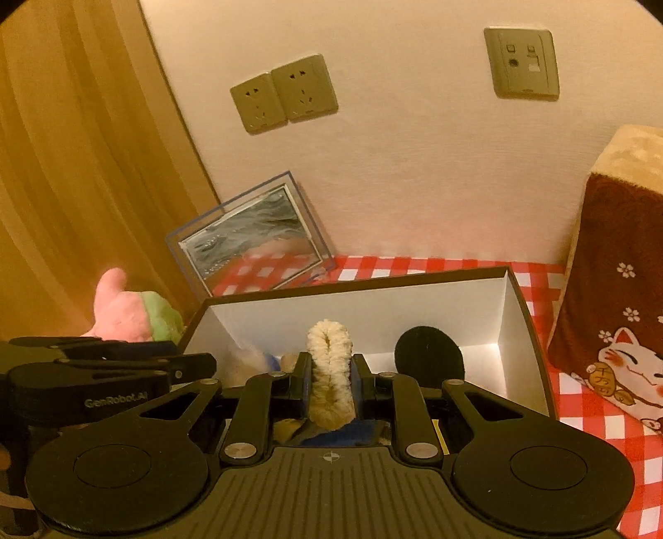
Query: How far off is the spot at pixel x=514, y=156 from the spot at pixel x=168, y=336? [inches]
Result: ~20.1in
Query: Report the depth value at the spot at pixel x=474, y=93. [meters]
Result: ~0.293m
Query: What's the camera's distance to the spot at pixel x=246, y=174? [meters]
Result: ~0.523m
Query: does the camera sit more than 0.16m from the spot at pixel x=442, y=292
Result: yes
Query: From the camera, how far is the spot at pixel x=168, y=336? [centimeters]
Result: ~36.9cm
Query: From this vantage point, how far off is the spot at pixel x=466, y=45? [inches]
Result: ~10.0in
